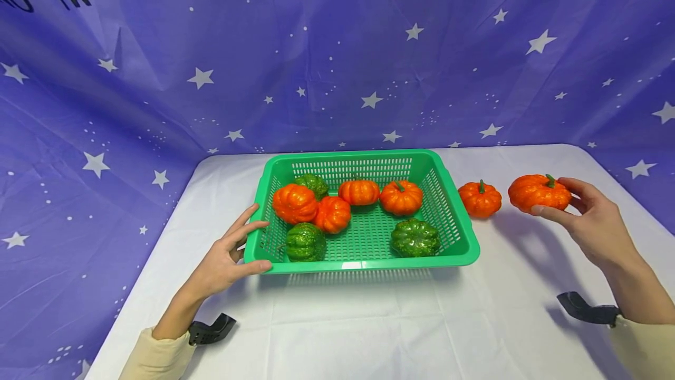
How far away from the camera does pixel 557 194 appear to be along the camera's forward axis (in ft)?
1.261

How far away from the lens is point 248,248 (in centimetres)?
37.1

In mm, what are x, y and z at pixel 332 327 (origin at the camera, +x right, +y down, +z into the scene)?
(-9, 237, 386)

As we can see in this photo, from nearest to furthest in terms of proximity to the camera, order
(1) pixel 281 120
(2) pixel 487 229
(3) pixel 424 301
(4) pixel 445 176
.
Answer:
(3) pixel 424 301, (4) pixel 445 176, (2) pixel 487 229, (1) pixel 281 120

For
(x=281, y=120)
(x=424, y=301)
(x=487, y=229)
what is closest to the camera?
(x=424, y=301)

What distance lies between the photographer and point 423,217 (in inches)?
19.47

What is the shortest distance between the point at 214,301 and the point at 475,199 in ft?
1.710

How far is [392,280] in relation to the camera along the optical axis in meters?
0.436

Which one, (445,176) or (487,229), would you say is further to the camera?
(487,229)

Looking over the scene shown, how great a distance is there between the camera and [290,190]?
16.76 inches

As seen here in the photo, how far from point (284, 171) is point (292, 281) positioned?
0.236 meters

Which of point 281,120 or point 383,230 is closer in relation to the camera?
point 383,230

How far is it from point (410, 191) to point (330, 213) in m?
0.166

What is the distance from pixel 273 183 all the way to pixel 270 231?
0.357ft

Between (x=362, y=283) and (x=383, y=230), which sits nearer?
(x=362, y=283)

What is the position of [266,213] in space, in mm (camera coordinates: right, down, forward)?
(-127, 45, 435)

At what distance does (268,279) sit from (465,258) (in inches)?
12.85

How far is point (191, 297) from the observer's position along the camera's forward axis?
326 millimetres

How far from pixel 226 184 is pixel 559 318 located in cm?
69.8

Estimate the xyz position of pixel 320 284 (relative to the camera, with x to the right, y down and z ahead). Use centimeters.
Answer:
(-3.2, 18.3, 43.4)

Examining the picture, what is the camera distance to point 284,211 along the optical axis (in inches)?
16.93

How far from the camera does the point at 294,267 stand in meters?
0.349

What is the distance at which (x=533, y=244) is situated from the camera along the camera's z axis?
47.1cm
